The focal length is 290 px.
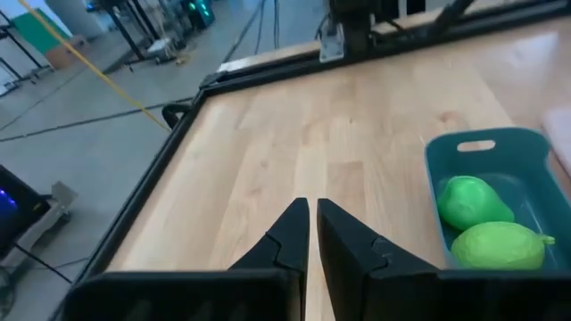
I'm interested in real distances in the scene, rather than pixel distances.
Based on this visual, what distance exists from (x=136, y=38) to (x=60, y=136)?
6.219 feet

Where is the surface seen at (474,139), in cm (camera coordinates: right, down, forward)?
(18.9, -2.4, 29.0)

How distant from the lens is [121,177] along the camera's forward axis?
7.097ft

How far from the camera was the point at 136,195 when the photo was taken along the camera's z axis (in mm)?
474

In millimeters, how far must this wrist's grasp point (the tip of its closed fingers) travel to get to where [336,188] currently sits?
267

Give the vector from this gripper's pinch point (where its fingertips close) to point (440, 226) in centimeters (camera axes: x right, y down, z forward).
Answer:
(11.3, 3.2, 12.3)

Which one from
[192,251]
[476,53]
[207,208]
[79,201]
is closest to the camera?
[192,251]

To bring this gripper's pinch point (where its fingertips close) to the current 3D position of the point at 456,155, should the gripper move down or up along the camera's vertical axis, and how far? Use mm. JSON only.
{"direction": "up", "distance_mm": 27}

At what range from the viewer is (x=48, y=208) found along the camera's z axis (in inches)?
76.62

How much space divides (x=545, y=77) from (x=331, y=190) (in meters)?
0.342

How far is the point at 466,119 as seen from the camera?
38.8cm

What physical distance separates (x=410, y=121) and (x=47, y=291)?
6.759 ft

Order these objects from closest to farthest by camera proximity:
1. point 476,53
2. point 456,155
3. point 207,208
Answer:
point 456,155, point 207,208, point 476,53

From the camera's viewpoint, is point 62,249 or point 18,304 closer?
point 18,304

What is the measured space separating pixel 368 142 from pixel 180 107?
1.388 ft

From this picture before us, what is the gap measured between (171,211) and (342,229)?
41.2 centimetres

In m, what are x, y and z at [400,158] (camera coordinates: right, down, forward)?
(0.145, -0.007, 0.374)

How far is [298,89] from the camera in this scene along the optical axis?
1.927 ft

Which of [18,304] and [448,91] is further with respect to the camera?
[18,304]

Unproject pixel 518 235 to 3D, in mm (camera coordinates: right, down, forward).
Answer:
(179, 56, 221)

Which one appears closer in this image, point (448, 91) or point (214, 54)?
point (448, 91)

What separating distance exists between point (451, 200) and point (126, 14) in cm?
450.7

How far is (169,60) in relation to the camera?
3830 millimetres

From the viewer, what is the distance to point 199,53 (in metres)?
3.722

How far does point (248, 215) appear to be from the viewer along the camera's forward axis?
38.5cm

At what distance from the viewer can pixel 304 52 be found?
67.5 centimetres

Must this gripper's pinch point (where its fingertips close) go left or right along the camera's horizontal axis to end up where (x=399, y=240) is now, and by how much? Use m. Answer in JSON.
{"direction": "right", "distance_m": 0.104}
